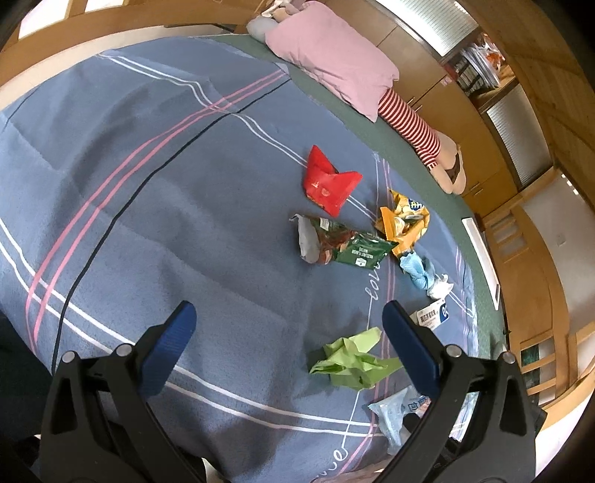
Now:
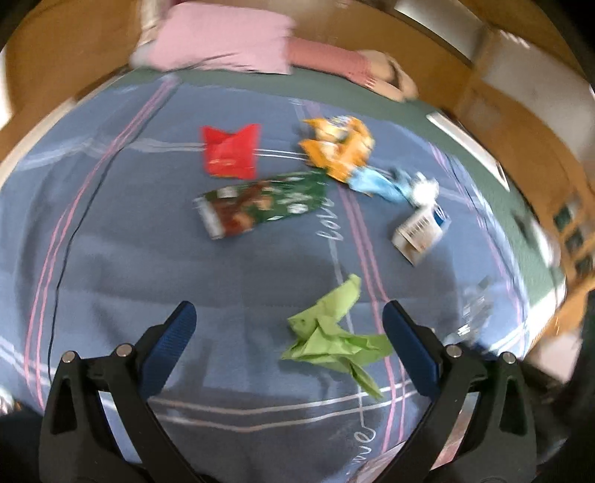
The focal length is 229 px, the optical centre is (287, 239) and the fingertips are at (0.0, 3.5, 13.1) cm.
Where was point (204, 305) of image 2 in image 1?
[275, 314]
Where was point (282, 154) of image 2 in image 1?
[359, 206]
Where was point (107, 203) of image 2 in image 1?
[200, 160]
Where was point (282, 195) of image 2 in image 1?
[356, 247]
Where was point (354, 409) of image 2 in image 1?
[341, 432]
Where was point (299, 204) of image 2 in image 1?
[363, 259]
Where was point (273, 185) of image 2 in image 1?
[356, 236]
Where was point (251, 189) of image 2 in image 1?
[346, 234]
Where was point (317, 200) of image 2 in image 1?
[374, 261]
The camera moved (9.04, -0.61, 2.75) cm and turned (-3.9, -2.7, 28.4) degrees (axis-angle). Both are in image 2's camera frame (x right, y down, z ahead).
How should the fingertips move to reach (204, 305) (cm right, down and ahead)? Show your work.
Same point in image 1: (275, 314)
Lens distortion: small
With the camera's turn undone = (275, 314) rotated by (3.9, 2.7, -28.4) degrees = (318, 292)
Disparity in x = 318 − 204 = 114 px
Pixels from centre = 318 − 287 = 31 px
Depth = (focal length × move right − pixels from centre × move ahead) ÷ disparity = (229 × 9.04 − 31 × 2.75) ÷ 114 = (2070.16 − 85.25) ÷ 114 = 1984.91 ÷ 114 = 17.4 cm
Right of the camera ≈ -6.8 cm
Down from the camera ≈ 5.5 cm
From the fingertips = (right, down, depth) − fingertips = (-6.8, 5.5, 17.4) − (0.0, 3.5, 13.1) = (-6.8, 2.0, 4.3) cm
If I closed now, would that point be between the fingertips? no
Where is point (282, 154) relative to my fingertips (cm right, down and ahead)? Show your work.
Same point in image 1: (359, 206)
Lens distortion: small
With the camera's turn undone = (359, 206) rotated by (3.9, 2.7, -28.4) degrees = (343, 156)
Disparity in x = 343 − 282 = 61 px
Pixels from centre = 343 − 287 = 56 px
Depth = (focal length × move right − pixels from centre × move ahead) ÷ disparity = (229 × 9.04 − 56 × 2.75) ÷ 61 = (2070.16 − 154) ÷ 61 = 1916.16 ÷ 61 = 31.4 cm
Right of the camera ≈ -0.8 cm
Down from the camera ≈ -12.2 cm
From the fingertips = (right, down, depth) − fingertips = (-0.8, -12.2, 31.4) − (0.0, 3.5, 13.1) = (-0.8, -15.7, 18.3) cm
If I closed now, would that point be between the fingertips? no
